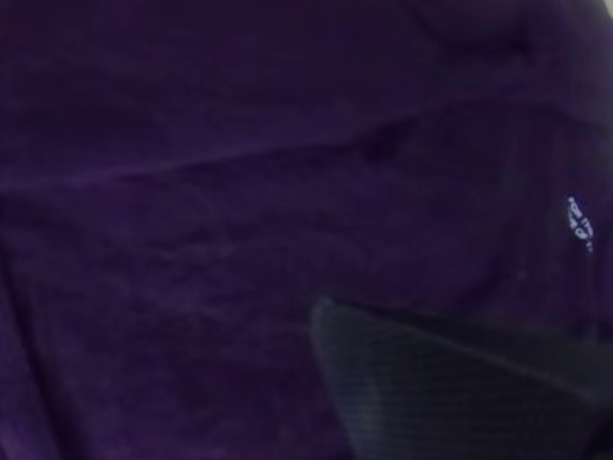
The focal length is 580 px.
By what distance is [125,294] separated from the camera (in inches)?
7.54

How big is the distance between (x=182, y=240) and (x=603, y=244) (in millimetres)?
381

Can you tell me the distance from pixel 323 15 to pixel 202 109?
0.078 m

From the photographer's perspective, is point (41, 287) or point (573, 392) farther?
point (41, 287)

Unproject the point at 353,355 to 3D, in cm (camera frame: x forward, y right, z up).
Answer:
(10.0, 0.9, -2.2)

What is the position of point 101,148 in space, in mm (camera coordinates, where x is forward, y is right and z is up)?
(179, -66, 26)

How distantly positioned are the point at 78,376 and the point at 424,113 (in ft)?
0.675

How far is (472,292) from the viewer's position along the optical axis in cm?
31.6

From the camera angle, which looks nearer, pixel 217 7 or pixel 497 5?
pixel 217 7

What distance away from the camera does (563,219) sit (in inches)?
15.96

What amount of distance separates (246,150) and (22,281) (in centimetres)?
9.6

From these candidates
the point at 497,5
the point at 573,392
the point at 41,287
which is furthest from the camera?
the point at 497,5

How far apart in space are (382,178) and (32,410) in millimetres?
181

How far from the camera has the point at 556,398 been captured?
0.058 m

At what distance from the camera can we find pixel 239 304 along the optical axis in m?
0.221

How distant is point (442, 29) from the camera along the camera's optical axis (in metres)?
0.309

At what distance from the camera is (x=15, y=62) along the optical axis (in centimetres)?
15.6

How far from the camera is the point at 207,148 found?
0.207m

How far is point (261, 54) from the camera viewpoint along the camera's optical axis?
219 mm

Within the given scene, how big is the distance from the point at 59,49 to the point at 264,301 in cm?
12.3

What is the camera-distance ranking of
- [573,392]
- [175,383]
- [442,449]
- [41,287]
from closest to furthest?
[573,392] → [442,449] → [41,287] → [175,383]

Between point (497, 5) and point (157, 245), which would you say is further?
point (497, 5)

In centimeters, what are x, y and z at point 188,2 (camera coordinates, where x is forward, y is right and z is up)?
(19.9, -4.1, 8.4)
